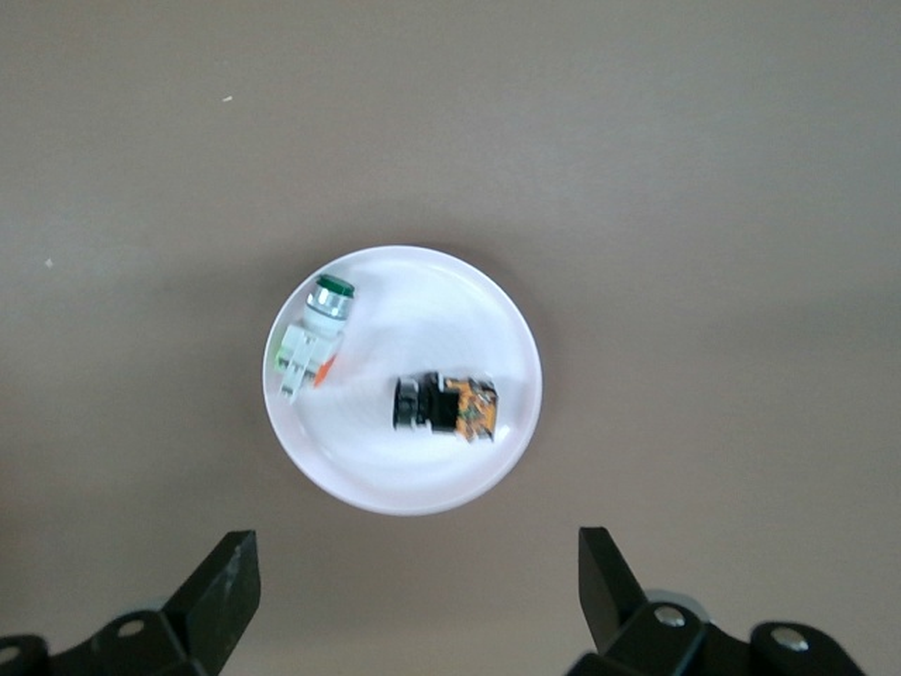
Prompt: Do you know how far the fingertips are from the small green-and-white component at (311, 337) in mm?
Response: Roughly 200mm

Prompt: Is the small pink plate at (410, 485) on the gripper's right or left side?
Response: Left

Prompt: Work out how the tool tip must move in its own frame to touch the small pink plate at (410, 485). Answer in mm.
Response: 18mm left, then 71mm down, then 222mm forward

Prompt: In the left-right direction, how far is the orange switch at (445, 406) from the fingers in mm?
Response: 7mm right

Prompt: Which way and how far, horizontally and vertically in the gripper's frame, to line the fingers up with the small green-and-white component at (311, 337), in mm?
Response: 76mm left, then 41mm up

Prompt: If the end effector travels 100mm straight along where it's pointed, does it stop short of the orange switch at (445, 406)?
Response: Yep

